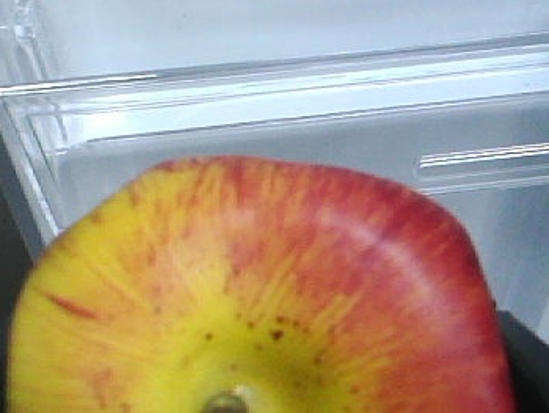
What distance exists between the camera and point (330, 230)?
0.10 meters

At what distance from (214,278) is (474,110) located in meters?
0.30

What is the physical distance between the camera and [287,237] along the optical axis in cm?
9.4

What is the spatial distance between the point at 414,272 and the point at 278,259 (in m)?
0.02

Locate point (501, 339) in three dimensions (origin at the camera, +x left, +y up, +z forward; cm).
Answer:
(-2.8, -1.7, 9.9)

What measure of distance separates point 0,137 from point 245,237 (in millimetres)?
316

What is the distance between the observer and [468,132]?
1.195 feet

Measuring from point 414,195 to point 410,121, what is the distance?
0.27 meters

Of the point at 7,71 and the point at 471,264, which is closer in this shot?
the point at 471,264

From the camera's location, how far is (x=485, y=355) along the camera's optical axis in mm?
94

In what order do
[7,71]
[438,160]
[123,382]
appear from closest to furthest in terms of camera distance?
[123,382], [7,71], [438,160]

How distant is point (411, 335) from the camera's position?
0.09 meters

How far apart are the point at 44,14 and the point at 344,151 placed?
0.15m

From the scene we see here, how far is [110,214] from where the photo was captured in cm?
9.8

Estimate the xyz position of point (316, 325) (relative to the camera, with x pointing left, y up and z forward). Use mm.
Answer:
(-5, -14, 91)

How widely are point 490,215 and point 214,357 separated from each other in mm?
440

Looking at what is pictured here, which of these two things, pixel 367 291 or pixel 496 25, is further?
pixel 496 25

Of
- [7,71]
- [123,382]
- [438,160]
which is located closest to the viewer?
[123,382]

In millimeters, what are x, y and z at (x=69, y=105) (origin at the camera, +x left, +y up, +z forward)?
(74, 36, 279)

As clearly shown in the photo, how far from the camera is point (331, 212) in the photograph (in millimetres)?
96

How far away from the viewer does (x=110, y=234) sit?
0.10 metres

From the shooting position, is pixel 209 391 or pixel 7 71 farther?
pixel 7 71

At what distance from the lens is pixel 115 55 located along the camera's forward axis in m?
0.36
